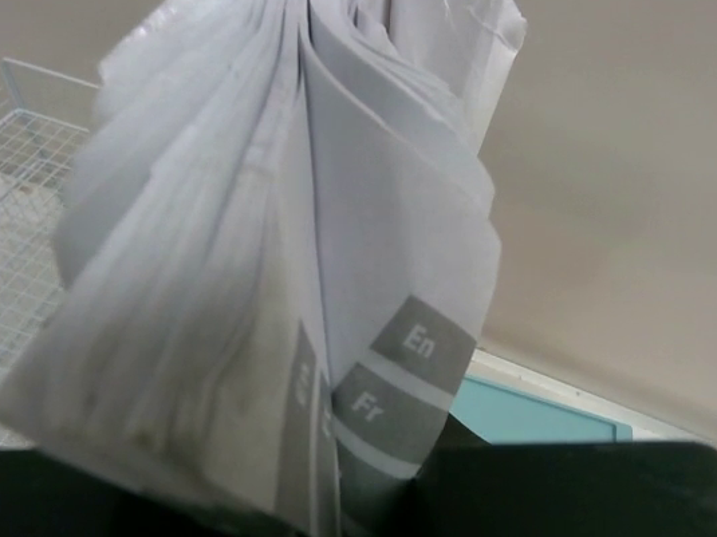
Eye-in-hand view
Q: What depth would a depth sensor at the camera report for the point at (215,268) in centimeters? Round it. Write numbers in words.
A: six centimetres
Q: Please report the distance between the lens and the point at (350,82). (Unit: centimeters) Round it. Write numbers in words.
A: eight centimetres
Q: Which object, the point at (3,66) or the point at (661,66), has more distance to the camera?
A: the point at (3,66)
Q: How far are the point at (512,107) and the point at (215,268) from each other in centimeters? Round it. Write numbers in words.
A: thirty-six centimetres
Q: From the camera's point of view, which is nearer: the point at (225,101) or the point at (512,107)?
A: the point at (225,101)
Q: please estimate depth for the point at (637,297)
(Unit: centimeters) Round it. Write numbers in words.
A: forty-eight centimetres
